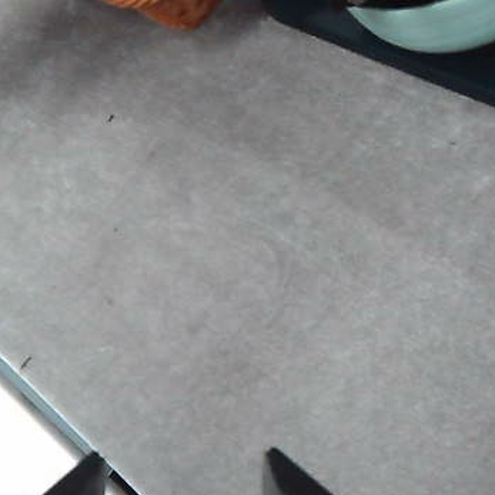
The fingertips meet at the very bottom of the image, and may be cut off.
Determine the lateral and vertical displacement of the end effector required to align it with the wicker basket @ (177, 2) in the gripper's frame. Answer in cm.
left by 0.2 centimeters and up by 10.6 centimeters
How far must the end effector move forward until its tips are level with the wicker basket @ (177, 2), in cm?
29.4 centimeters
